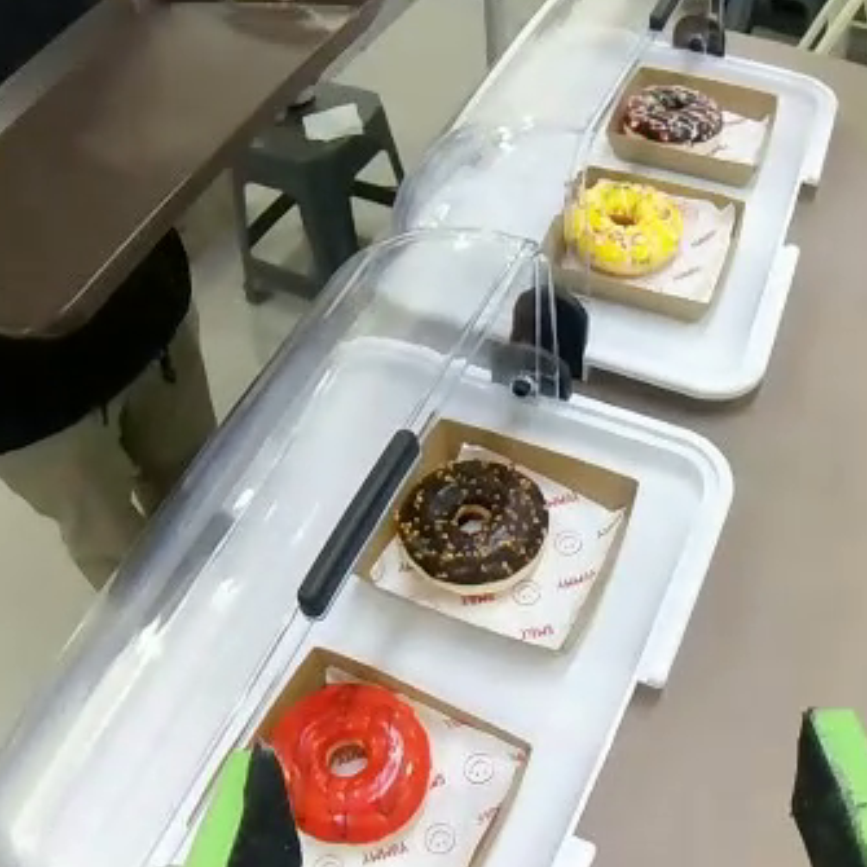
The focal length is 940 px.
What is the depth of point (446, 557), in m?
0.587
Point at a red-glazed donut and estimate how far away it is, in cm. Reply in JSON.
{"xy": [348, 718], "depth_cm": 52.0}
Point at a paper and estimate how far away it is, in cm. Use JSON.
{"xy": [539, 612], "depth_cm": 58.1}
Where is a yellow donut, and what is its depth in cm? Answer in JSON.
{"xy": [625, 226], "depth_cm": 79.6}
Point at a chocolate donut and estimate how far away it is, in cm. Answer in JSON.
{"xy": [474, 516], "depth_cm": 60.5}
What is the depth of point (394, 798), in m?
0.492
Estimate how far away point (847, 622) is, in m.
0.588
